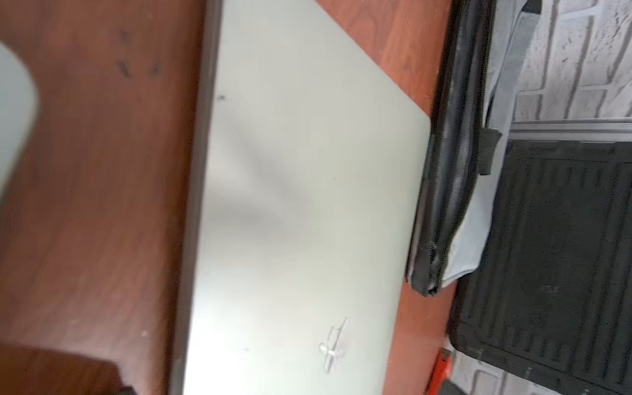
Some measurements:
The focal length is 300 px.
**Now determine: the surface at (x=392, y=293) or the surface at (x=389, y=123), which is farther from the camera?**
The surface at (x=392, y=293)

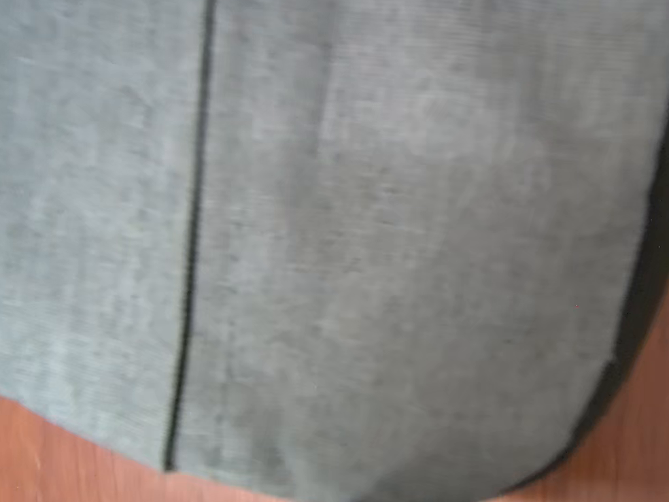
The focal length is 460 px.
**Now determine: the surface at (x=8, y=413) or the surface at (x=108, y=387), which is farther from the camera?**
The surface at (x=8, y=413)

